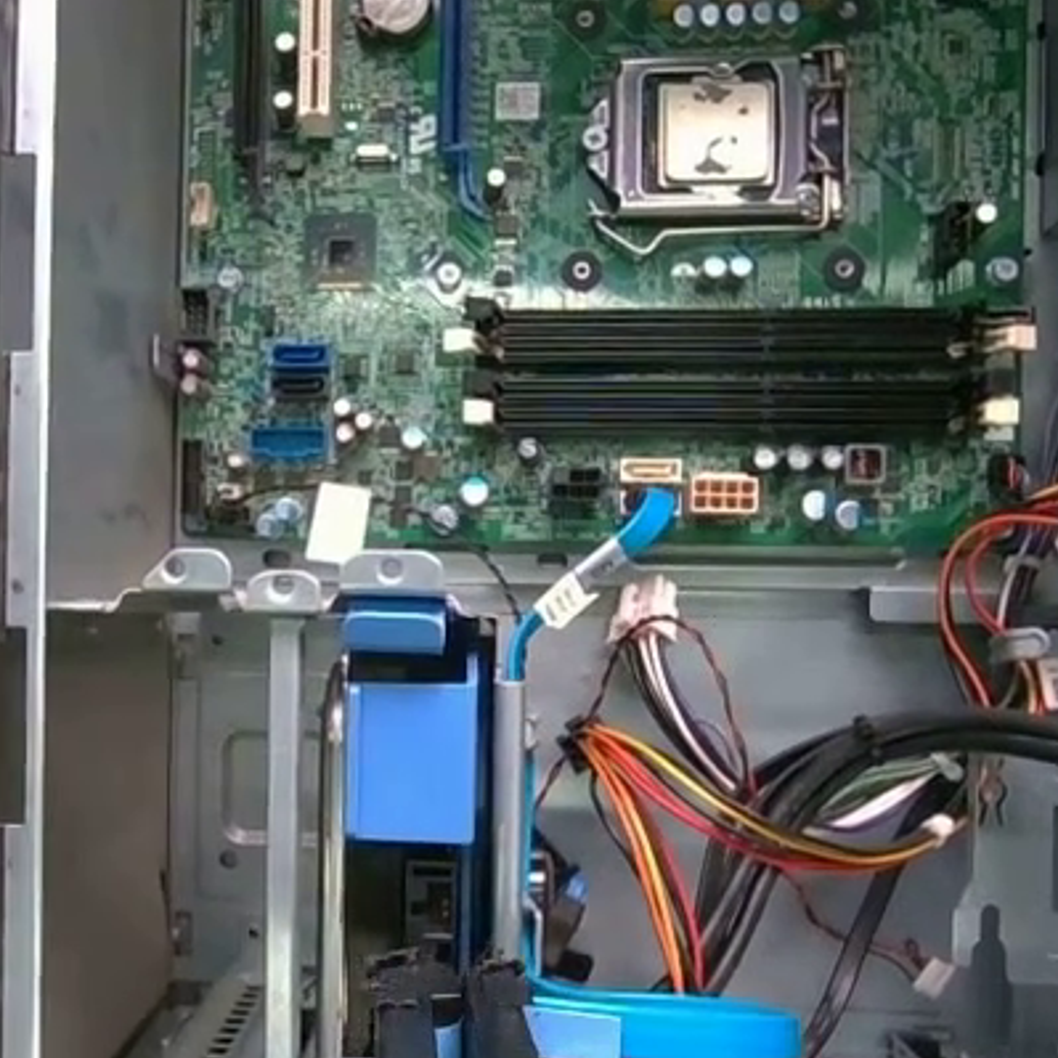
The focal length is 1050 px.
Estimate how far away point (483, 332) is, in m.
0.30
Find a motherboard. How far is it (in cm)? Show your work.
Position in the image: (555, 234)
Edges: (184, 255), (1024, 255)
Apparent size = 1024 - 184 = 840 px
Real size ≈ 24.8 cm
Distance = focal length · real size / apparent size = 1050 · 24.8 / 840 = 31.0 cm
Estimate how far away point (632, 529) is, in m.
0.26
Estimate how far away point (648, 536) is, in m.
0.26
